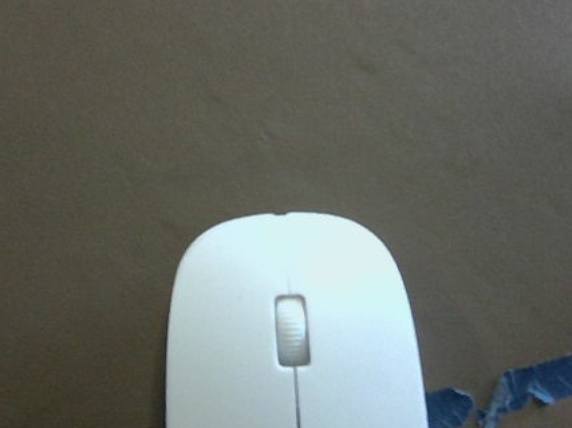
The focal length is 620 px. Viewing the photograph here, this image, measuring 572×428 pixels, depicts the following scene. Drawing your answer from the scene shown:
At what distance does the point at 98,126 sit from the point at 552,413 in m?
0.139

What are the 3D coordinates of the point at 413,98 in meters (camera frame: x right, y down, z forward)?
(0.034, -0.031, 0.168)

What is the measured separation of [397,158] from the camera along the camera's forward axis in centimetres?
16.6

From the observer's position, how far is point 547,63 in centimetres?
17.1

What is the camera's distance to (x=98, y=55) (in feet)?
0.536

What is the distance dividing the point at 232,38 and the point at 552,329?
113 millimetres

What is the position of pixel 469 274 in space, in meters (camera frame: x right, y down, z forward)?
(0.048, 0.016, 0.165)

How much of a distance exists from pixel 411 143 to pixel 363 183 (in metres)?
0.017

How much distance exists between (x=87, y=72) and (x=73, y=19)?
0.051 ft

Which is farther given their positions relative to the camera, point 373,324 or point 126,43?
point 126,43

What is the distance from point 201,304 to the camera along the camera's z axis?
0.458ft

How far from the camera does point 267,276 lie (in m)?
0.142

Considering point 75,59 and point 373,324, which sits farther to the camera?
point 75,59

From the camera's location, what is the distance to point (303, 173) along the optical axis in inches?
6.47

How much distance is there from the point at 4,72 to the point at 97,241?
0.052 m

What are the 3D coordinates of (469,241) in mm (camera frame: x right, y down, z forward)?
(48, 7, 166)

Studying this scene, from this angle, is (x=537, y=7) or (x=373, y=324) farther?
(x=537, y=7)

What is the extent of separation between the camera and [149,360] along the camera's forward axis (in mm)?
158

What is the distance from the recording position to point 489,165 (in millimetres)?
168

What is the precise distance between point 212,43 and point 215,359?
0.083 meters

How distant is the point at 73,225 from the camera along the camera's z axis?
160 mm
